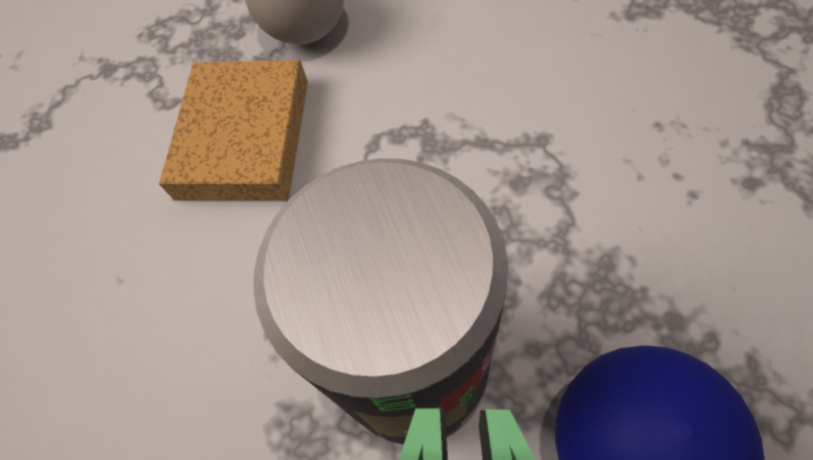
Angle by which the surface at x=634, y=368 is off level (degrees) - 43°
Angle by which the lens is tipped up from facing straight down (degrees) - 27°
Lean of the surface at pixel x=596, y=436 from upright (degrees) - 40°
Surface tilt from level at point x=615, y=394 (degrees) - 36°
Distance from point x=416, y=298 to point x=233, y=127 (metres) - 0.197 m
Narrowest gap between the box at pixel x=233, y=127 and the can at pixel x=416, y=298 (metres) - 0.076 m
